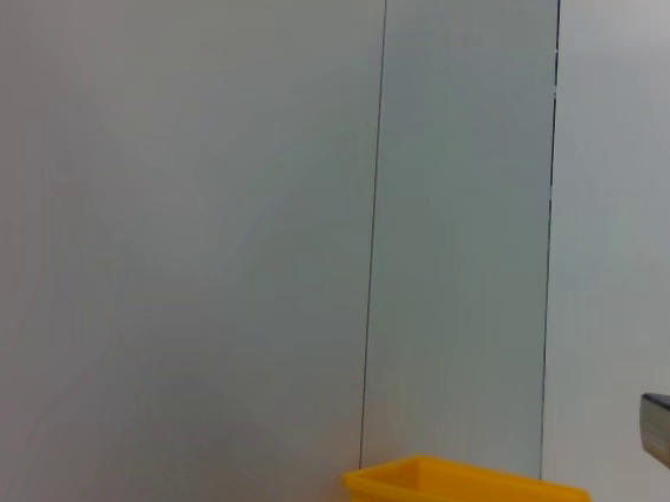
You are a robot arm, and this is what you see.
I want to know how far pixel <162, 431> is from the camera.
Pixel <162, 431> sits about 56.5 centimeters away.
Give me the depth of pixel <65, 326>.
50.9 centimeters or so.
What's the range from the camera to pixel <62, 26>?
It's about 51.0 centimeters away.
